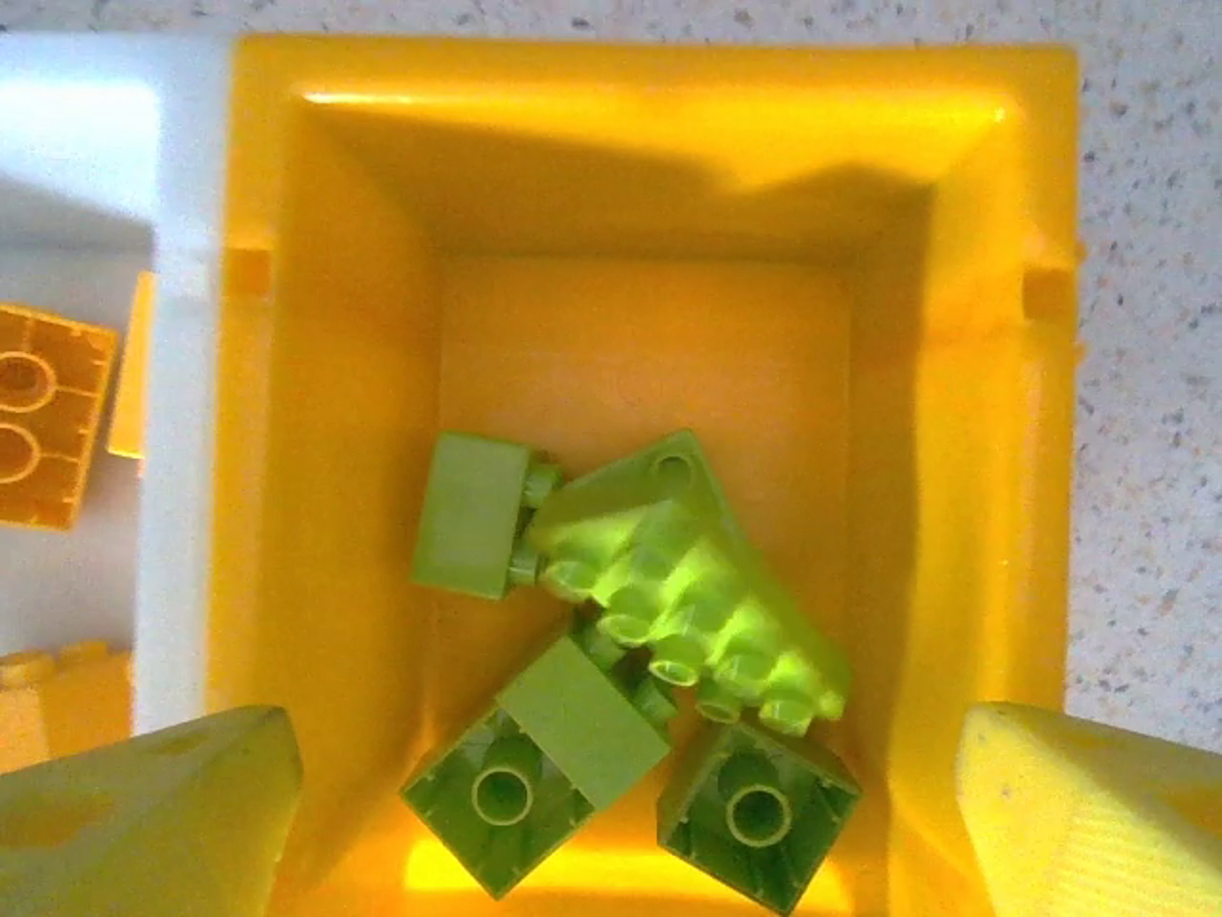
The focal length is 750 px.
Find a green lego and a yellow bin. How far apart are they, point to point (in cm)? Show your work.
Green lego: pixel (757, 803), depth ≈ 15.6 cm
Yellow bin: pixel (575, 249), depth ≈ 17.0 cm
Gap across the image ≈ 12.6 cm
Depth gap = 17.0 - 15.6 = 1.4 cm
Distance = sqrt(gap across the image^2 + depth gap^2) = sqrt(12.6^2 + 1.4^2) = 12.7 cm
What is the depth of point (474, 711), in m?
0.170
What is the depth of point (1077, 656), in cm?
17.6
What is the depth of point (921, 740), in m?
0.129
